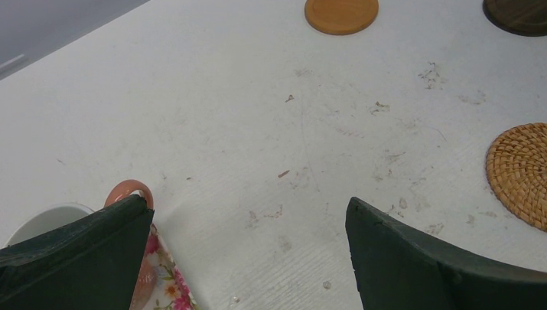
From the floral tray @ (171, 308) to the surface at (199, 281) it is 1.3 inches.
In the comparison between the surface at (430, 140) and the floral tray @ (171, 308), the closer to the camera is the floral tray @ (171, 308).
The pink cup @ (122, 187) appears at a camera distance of 9.8 inches.
